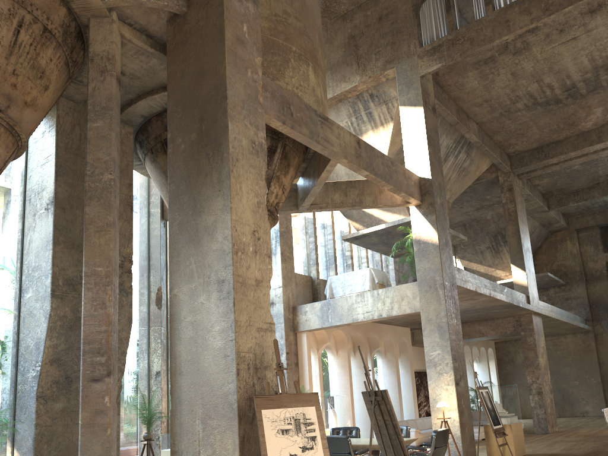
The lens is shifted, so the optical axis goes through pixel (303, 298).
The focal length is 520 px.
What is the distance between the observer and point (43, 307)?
7.60 metres

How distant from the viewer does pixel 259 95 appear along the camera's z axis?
20.8ft

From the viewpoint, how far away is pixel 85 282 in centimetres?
590

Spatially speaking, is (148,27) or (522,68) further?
(522,68)

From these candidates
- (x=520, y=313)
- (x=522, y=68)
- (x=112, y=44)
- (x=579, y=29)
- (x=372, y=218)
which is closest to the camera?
(x=112, y=44)

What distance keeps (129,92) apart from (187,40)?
2298 mm

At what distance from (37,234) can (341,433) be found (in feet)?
22.0

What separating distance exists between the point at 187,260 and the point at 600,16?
11.2 meters

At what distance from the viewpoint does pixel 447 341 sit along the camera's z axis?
11108 millimetres

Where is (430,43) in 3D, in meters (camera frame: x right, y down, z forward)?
(2.96, -5.98, 12.20)

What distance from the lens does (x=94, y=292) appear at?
588 centimetres

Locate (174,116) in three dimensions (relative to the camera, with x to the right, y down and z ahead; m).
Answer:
(-1.61, -2.26, 6.47)

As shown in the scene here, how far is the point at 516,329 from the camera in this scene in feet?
56.8

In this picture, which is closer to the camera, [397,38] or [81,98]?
[81,98]

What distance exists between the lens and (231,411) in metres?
5.26

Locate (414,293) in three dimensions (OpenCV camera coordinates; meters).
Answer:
(2.57, -0.13, 12.16)

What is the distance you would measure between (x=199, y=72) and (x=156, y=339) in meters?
6.38

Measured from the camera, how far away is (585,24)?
1170 centimetres

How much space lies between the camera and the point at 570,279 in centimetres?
2487

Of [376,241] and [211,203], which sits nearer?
[211,203]

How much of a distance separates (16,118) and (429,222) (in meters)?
8.29

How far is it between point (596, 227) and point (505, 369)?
7.99m

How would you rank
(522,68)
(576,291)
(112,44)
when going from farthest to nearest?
1. (576,291)
2. (522,68)
3. (112,44)
